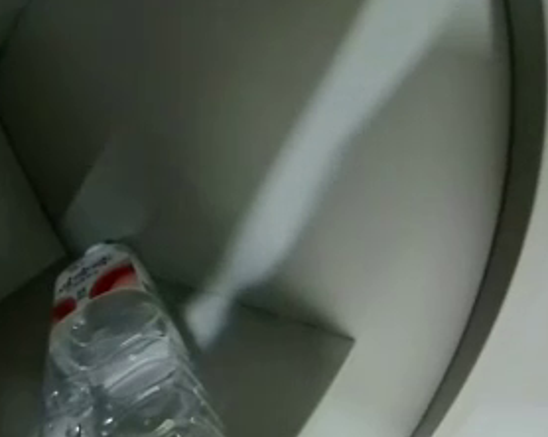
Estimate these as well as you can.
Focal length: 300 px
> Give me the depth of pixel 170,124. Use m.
It's 0.160 m away.
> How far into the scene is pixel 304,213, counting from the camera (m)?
0.146 m, roughly.
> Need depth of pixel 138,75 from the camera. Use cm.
Roughly 15.4 cm from the viewpoint.
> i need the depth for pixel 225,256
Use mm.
I'd say 180 mm.
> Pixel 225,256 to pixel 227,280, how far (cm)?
It comes to 1.7 cm.
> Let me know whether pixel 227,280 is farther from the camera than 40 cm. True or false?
False
